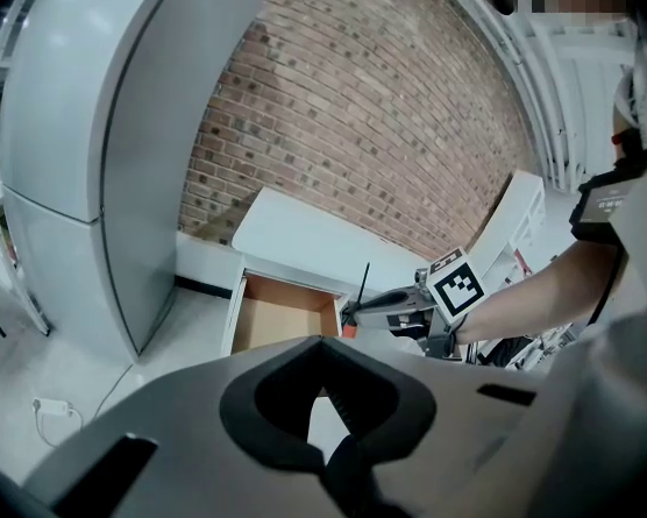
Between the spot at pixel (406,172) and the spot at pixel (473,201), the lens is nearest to the spot at pixel (406,172).
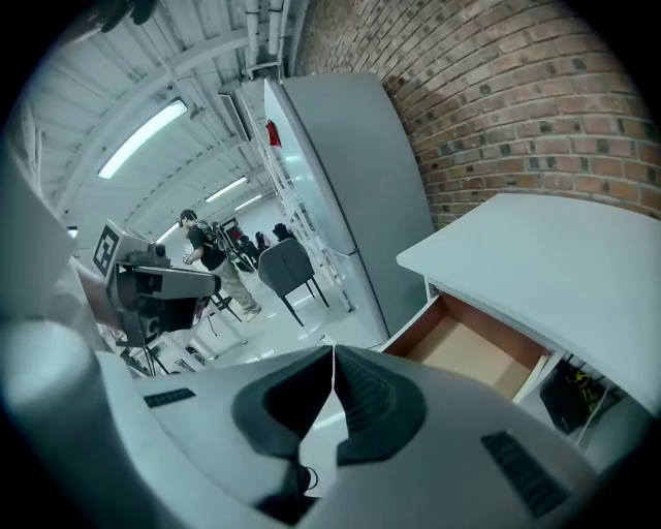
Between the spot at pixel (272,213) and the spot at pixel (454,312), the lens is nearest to the spot at pixel (454,312).
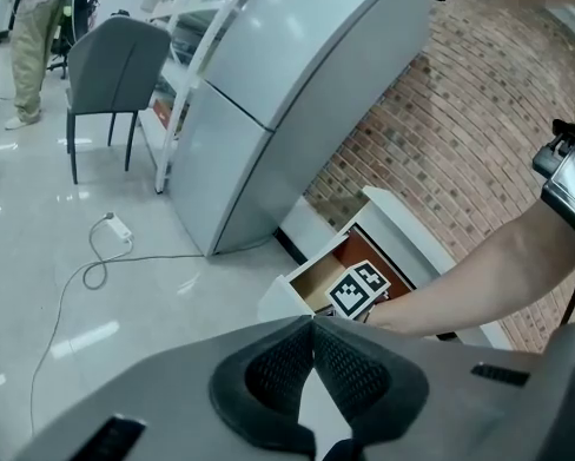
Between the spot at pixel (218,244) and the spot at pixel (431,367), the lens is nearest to the spot at pixel (431,367).
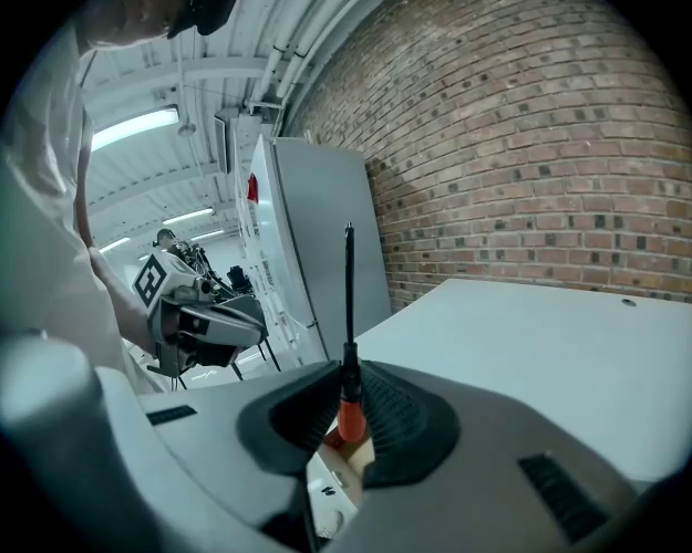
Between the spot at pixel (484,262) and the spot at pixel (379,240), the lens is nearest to the spot at pixel (484,262).
